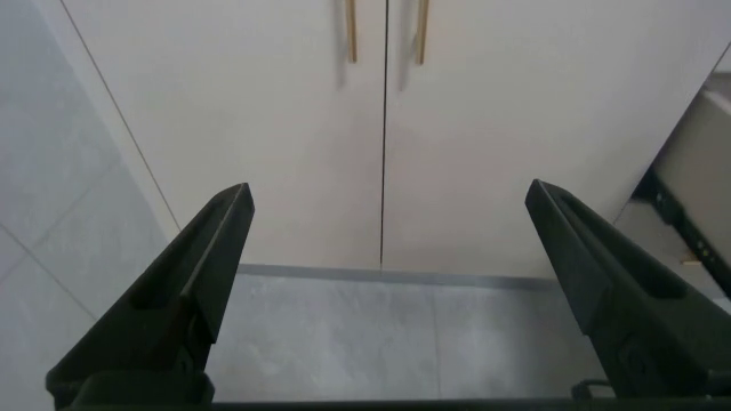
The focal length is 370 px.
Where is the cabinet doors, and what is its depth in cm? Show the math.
Location: (491, 126)
Edge pixels: (386, 139), (664, 139)
Apparent span = 664 - 386 = 278 px
Actual span ≈ 41.5 cm
Distance = focal length * actual span / apparent span = 370 * 41.5 / 278 = 55.2 cm
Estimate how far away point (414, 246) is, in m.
0.754
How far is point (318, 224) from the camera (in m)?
0.721
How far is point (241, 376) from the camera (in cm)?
76.2
